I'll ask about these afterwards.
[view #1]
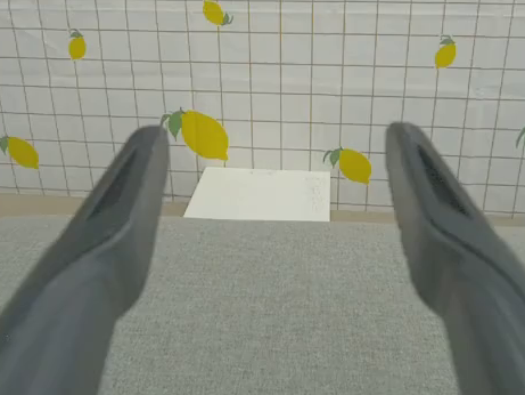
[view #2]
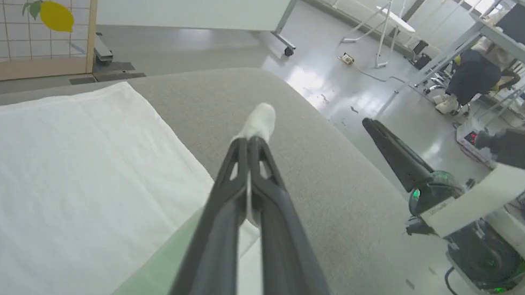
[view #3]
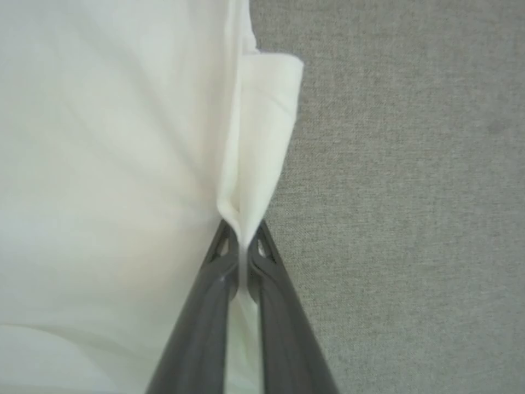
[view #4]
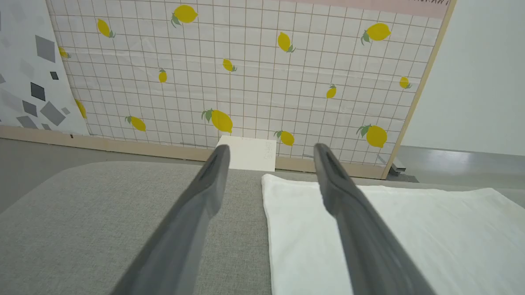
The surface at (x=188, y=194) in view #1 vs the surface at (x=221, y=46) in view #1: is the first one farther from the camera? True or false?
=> True
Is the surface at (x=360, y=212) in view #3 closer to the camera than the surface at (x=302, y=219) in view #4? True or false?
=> True
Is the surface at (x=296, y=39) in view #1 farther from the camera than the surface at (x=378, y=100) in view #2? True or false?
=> False
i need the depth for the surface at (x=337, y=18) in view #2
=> Approx. 322.8 centimeters
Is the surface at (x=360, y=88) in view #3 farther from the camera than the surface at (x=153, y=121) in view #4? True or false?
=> False
